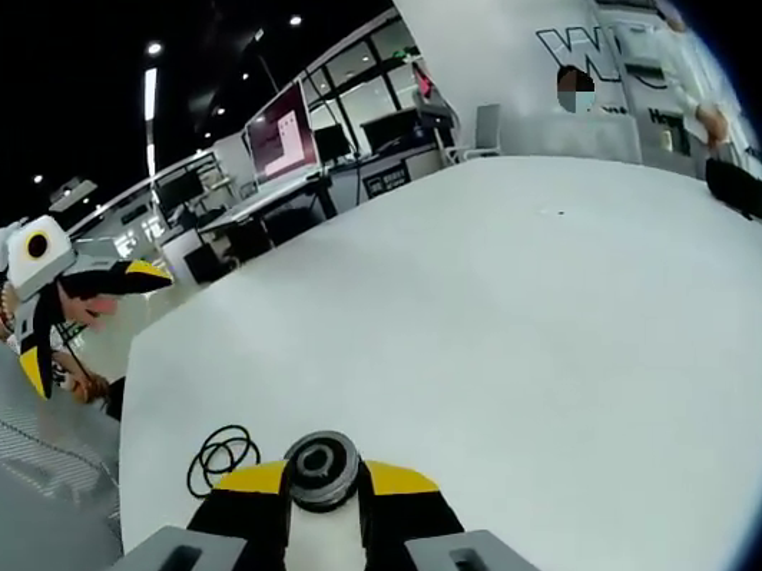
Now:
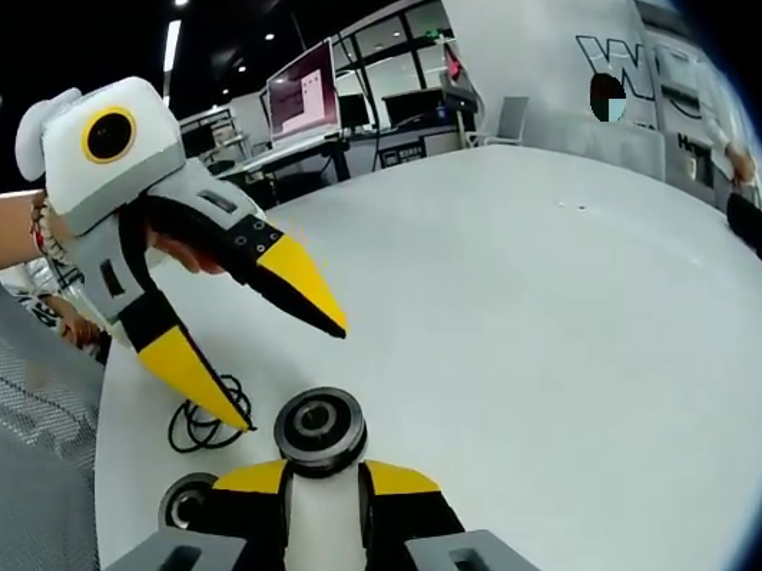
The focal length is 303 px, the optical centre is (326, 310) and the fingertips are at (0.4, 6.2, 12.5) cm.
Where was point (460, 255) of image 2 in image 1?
[444, 283]
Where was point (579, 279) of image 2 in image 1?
[562, 288]
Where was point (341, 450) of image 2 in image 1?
[339, 487]
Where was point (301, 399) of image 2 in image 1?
[303, 443]
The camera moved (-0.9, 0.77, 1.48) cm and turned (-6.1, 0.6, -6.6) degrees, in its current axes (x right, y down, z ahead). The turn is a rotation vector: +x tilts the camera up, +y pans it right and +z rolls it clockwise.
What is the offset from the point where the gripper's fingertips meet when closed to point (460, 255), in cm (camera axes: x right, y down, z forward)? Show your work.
Same point in image 1: (444, 283)
Lens distortion: too large to triangulate
Estimated depth ≈ 25.7 cm
Right of the camera ≈ 12.3 cm
Down from the camera ≈ -5.1 cm
Offset = (right, down, depth) - fingertips = (12.3, -5.1, 25.7) - (0.4, 6.2, 12.5) = (11.9, -11.3, 13.2) cm
Between the fingers? no
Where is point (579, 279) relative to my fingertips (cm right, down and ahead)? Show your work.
Same point in image 1: (562, 288)
Lens distortion: too large to triangulate
Estimated depth ≈ 18.5 cm
Right of the camera ≈ 20.9 cm
Down from the camera ≈ -2.5 cm
Offset = (right, down, depth) - fingertips = (20.9, -2.5, 18.5) - (0.4, 6.2, 12.5) = (20.5, -8.7, 6.0) cm
Between the fingers? no
